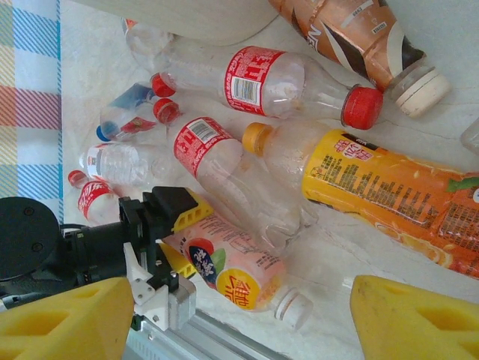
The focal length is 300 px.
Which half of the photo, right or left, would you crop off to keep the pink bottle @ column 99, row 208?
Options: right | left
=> right
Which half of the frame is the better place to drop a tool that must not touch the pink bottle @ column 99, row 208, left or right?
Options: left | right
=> right
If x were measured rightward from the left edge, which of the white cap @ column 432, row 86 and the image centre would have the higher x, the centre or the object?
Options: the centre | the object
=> the object
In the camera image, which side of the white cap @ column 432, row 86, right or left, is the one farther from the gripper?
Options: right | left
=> right
